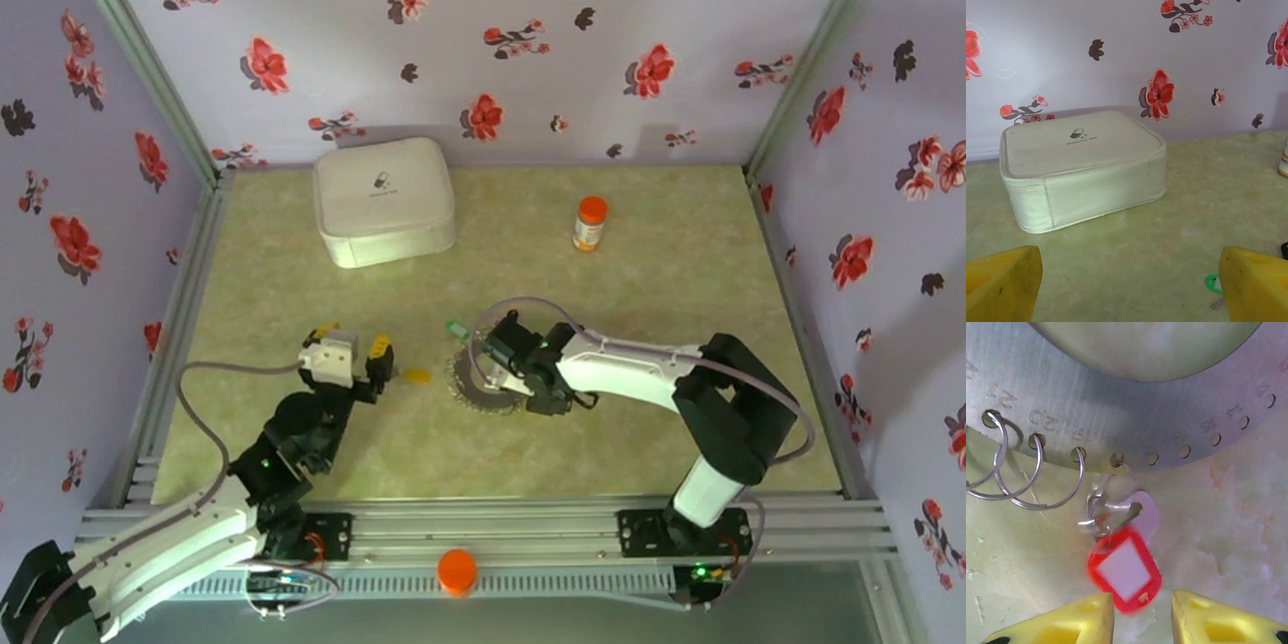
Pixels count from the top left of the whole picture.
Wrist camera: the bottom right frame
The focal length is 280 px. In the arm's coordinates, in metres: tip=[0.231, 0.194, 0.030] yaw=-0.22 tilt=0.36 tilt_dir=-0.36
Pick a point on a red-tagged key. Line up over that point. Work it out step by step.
Red-tagged key: pixel (1125, 572)
Where the gripper would land: (1130, 579)
Error right in the image: about -0.002 m
Error up in the image: about 0.004 m
Image right, in the arm's axes = (cos(yaw), sin(yaw)) = (cos(-0.22), sin(-0.22)) = (0.976, -0.218)
Image up, in the arm's axes = (-sin(yaw), cos(yaw)) = (0.218, 0.976)
Move = error right * image right + error up * image up = -0.002 * (0.976, -0.218) + 0.004 * (0.218, 0.976) = (-0.001, 0.004) m
Target = tip + move = (0.231, 0.194) + (-0.001, 0.004) = (0.230, 0.198) m
Distance to move = sqrt((-0.001)^2 + 0.004^2) = 0.004 m
Lined up before the move (within 0.02 m)? 0.004 < 0.02, so yes
